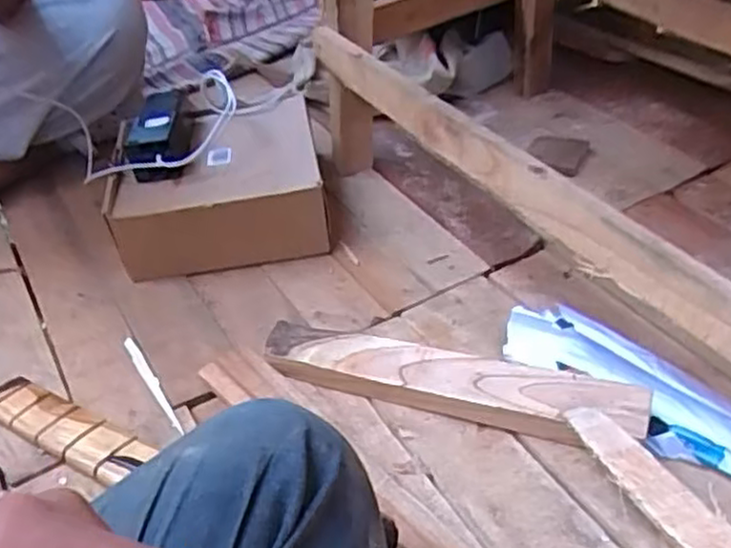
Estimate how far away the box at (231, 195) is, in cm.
96.4
